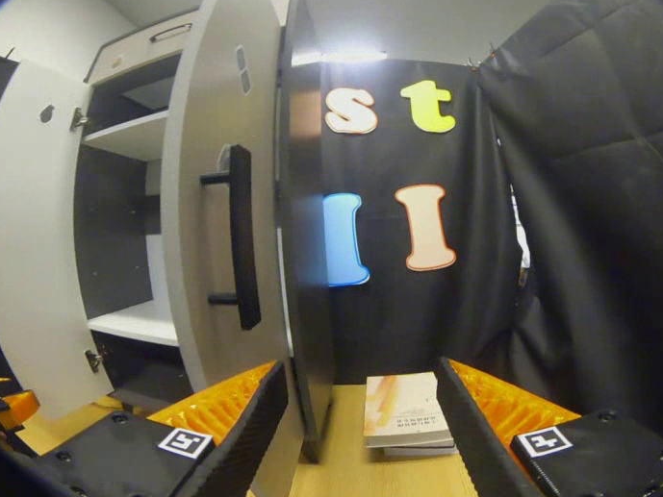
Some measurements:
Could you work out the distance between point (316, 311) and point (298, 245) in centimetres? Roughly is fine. 17 centimetres.
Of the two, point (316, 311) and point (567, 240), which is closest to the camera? Point (316, 311).
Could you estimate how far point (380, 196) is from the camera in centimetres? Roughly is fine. 90 centimetres.
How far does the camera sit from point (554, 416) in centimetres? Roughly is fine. 7 centimetres.
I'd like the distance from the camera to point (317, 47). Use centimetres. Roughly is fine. 59 centimetres.
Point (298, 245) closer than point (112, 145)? Yes.
